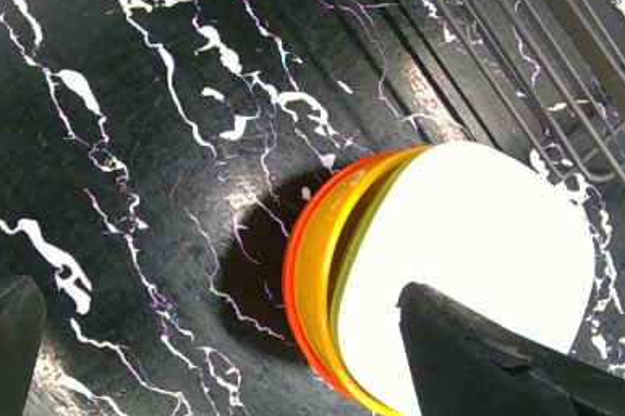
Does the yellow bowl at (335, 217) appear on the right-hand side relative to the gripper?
yes
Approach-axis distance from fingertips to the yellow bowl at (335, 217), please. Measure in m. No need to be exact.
0.07 m
